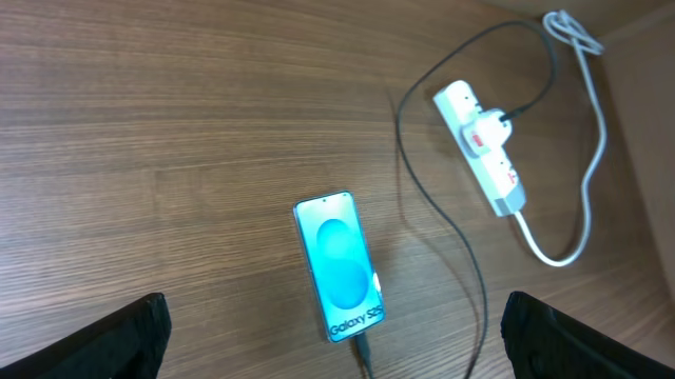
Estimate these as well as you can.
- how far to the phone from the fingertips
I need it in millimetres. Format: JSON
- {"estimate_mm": 267}
